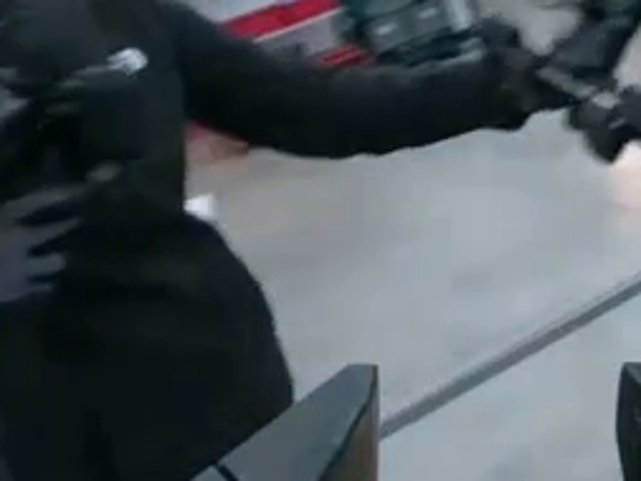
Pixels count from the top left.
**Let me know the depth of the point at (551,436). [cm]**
209.1 cm.

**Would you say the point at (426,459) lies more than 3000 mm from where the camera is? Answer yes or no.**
No.

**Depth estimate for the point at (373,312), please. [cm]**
301.8 cm.

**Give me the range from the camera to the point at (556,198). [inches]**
138.7 in.

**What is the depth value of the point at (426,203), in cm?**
393.3 cm.

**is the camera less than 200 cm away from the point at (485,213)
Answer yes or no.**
No.

